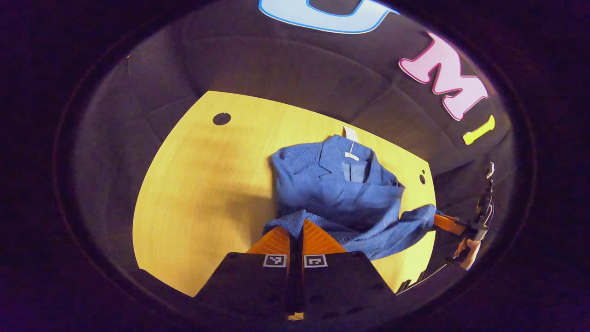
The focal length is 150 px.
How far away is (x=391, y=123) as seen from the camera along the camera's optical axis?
44.5cm

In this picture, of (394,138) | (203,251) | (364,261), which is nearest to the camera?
(364,261)

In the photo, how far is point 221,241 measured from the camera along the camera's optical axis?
0.842ft

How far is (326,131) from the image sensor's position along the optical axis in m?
0.476

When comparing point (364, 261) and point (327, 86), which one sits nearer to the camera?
point (364, 261)

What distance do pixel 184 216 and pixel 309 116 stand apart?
0.517 meters

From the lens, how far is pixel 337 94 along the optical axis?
401 millimetres

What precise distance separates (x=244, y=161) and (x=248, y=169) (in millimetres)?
31

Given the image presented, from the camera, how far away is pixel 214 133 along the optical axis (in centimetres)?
38.0

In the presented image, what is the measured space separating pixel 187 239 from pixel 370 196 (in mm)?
482

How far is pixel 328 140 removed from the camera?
0.433 m

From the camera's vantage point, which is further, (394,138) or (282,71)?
(394,138)

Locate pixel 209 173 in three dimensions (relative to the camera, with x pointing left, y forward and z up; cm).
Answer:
(21.4, 32.4, -0.9)

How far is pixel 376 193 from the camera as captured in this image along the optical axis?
0.369 metres

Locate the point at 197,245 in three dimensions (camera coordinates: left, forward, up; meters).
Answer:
(0.220, 0.233, -0.191)

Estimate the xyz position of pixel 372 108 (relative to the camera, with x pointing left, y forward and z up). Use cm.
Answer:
(-26.3, 41.4, 23.8)

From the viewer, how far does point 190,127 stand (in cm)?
36.7

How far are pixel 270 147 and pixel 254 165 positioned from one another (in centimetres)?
7.6

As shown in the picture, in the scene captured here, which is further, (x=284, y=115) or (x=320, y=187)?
(x=284, y=115)

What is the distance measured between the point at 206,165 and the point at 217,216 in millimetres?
148

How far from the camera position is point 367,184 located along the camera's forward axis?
0.379 meters

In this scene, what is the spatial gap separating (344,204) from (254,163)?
0.254 metres

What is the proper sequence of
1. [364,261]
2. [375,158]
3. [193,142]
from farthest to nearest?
[375,158]
[193,142]
[364,261]
